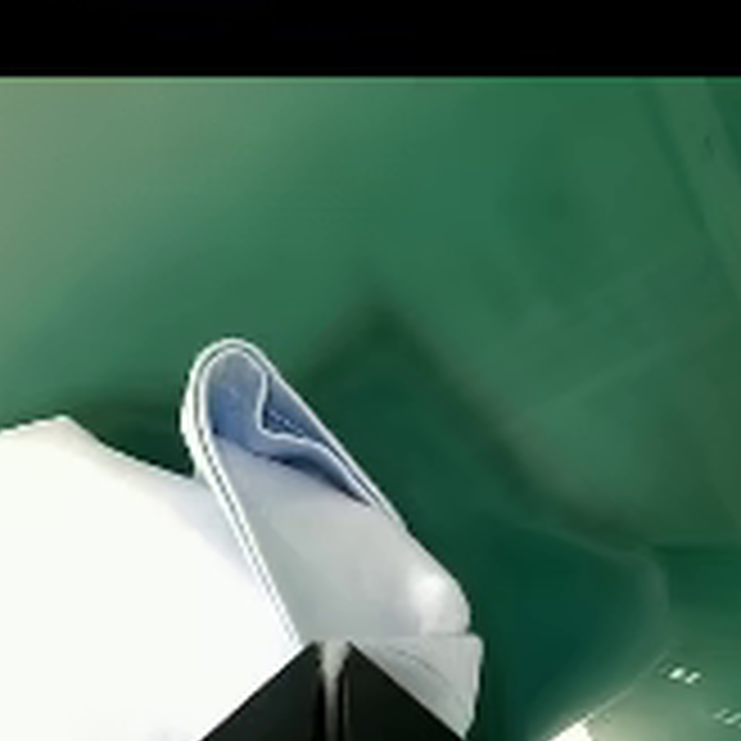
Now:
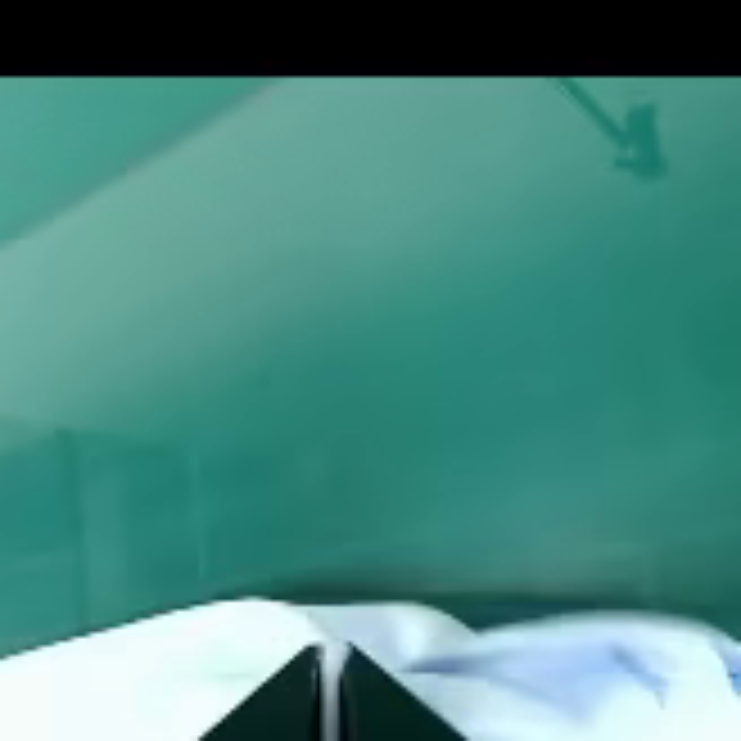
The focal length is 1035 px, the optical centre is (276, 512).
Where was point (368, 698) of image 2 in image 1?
on the gripper
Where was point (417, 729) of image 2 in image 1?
on the gripper
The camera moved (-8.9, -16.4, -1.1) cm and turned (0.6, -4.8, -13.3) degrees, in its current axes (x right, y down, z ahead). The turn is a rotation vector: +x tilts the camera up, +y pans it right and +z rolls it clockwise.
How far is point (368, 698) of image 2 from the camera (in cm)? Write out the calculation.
In image 1: it moves with the camera, so can't triangulate
Depth ≈ 16.6 cm
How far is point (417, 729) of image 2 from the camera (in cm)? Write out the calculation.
In image 1: it moves with the camera, so can't triangulate
Depth ≈ 15.4 cm
